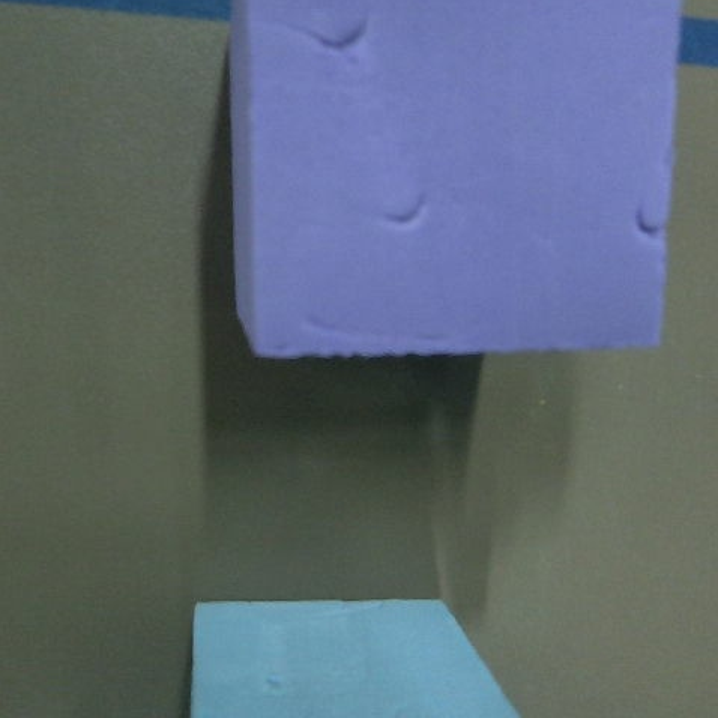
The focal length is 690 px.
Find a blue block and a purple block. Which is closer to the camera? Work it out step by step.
Blue block: pixel (338, 658), depth ~ 14.4 cm
Purple block: pixel (451, 170), depth ~ 9.7 cm
Compare the depths: 9.7 < 14.4
Closer to the camera: purple block
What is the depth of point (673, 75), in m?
0.097
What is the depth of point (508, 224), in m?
0.098
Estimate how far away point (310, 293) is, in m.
0.098
